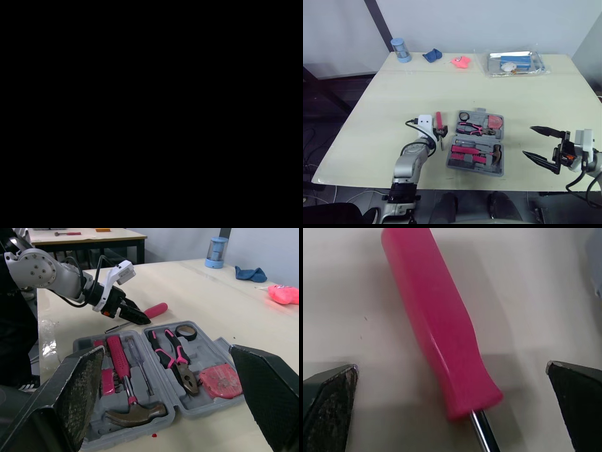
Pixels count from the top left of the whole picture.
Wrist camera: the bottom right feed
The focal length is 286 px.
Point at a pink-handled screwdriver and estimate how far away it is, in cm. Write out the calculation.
Pixel: (438, 336)
Endpoints: (437, 376), (481, 359)
Span in the image = √((481 − 437)² + (376 − 359)²) = 47 px
True span ≈ 1.6 cm
Depth = focal length × true span ÷ span in the image = 286 × 1.6 ÷ 47 = 9.7 cm
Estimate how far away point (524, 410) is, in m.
0.108
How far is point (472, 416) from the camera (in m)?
0.097
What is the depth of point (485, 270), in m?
0.138
